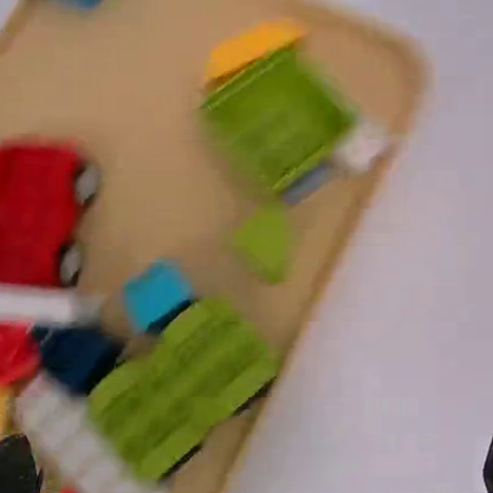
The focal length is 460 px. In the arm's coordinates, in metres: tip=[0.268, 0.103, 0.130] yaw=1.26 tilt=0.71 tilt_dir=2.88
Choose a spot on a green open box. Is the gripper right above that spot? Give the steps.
Green open box: at (278, 118)
Spot straight below the gripper: (272, 424)
Error right in the image ≈ 0.006 m
Error up in the image ≈ 0.168 m
Image right, in the arm's axes = (cos(yaw), sin(yaw)) = (cos(1.26), sin(1.26)) = (0.306, 0.952)
Image up, in the arm's axes = (-sin(yaw), cos(yaw)) = (-0.952, 0.306)
Move = error right × image right + error up × image up = 0.006 × (0.306, 0.952) + 0.168 × (-0.952, 0.306) = (-0.158, 0.057) m
Goal = tip + move = (0.268, 0.103) + (-0.158, 0.057) = (0.110, 0.160) m
Distance to move = √((-0.158)² + 0.057²) = 0.168 m
Lined up (within 0.02 m)? 0.168 ≥ 0.02, so no
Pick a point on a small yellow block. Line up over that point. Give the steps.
Small yellow block: at (254, 49)
Spot straight below the gripper: (272, 424)
Error right in the image ≈ -0.007 m
Error up in the image ≈ 0.211 m
Image right, in the arm's axes = (cos(yaw), sin(yaw)) = (cos(1.26), sin(1.26)) = (0.306, 0.952)
Image up, in the arm's axes = (-sin(yaw), cos(yaw)) = (-0.952, 0.306)
Move = error right × image right + error up × image up = -0.007 × (0.306, 0.952) + 0.211 × (-0.952, 0.306) = (-0.203, 0.058) m
Goal = tip + move = (0.268, 0.103) + (-0.203, 0.058) = (0.065, 0.161) m
Distance to move = √((-0.203)² + 0.058²) = 0.211 m
Already lined up (within 0.02 m)? 0.211 ≥ 0.02, so no
